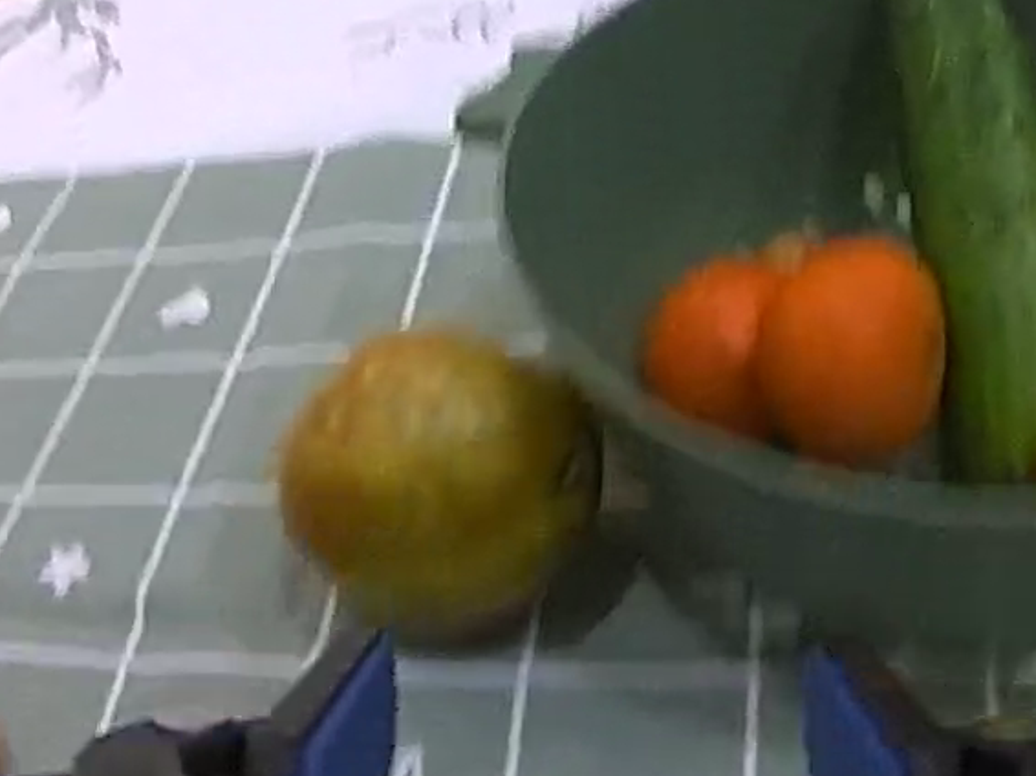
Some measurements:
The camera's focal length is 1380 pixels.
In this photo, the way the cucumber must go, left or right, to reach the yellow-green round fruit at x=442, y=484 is left.
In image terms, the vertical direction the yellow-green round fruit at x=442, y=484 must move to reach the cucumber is up.
